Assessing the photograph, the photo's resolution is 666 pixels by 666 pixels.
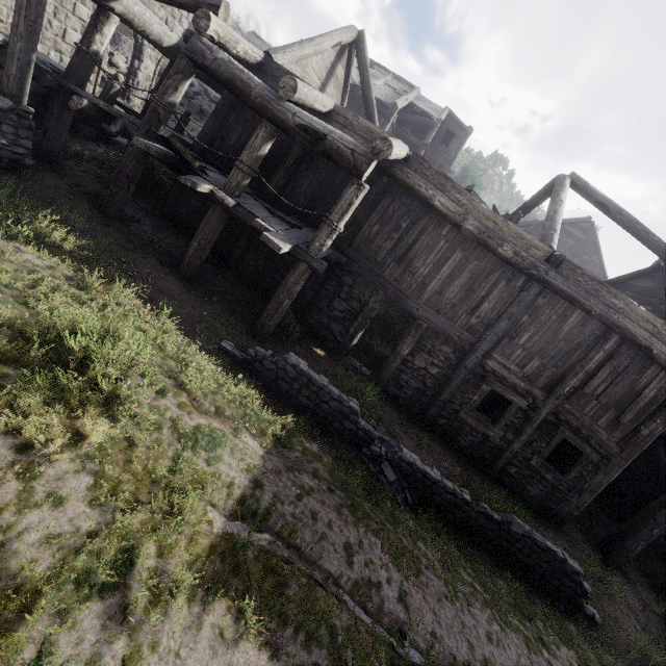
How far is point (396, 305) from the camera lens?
57.4 ft

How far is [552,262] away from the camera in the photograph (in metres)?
8.60

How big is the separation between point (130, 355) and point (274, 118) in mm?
5378

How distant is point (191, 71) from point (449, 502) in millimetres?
10476

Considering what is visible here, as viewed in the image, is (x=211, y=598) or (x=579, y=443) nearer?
(x=211, y=598)

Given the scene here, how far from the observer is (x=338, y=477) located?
5.74 meters

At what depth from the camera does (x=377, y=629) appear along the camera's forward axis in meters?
4.09

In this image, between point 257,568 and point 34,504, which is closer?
point 34,504

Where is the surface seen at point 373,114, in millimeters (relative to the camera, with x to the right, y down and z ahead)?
(1630, -8869, 13547)

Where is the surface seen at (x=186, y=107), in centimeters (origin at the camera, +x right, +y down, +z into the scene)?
(-896, -1381, 2041)

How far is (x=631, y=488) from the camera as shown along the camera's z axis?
1302cm

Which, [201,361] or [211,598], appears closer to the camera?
[211,598]

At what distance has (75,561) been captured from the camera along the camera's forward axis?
2.90 meters

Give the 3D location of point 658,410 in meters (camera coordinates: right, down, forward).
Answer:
(8.50, 2.03, 8.70)

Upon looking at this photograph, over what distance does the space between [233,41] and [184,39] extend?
306 centimetres

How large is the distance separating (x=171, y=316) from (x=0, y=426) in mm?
3504

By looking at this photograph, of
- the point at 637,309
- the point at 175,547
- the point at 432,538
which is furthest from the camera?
the point at 637,309

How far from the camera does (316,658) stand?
3.44m

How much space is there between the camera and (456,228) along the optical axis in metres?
8.70

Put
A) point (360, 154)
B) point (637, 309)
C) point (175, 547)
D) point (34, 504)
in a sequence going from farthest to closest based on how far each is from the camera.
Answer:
point (637, 309)
point (360, 154)
point (175, 547)
point (34, 504)

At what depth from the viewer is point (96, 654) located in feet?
8.44

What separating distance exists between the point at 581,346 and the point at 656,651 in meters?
6.63

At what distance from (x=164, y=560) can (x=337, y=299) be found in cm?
733
